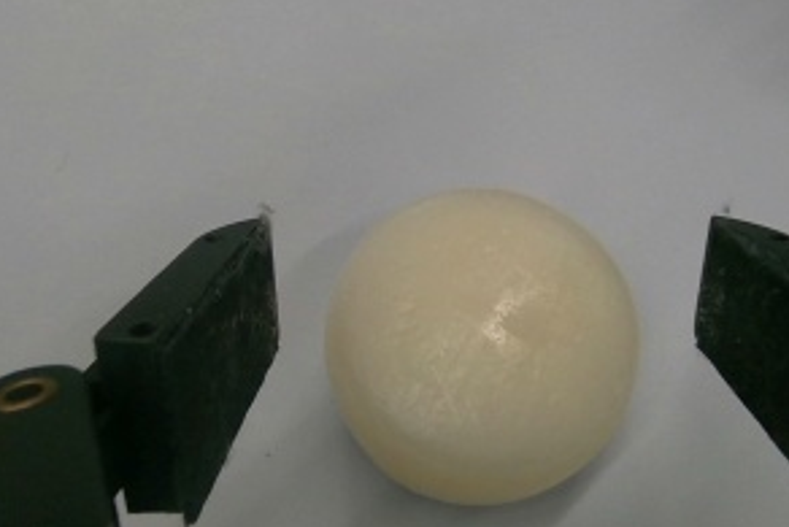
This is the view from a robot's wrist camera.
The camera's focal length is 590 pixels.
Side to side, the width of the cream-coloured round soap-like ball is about 6.2cm.
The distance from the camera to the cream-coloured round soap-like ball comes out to 11.6cm.
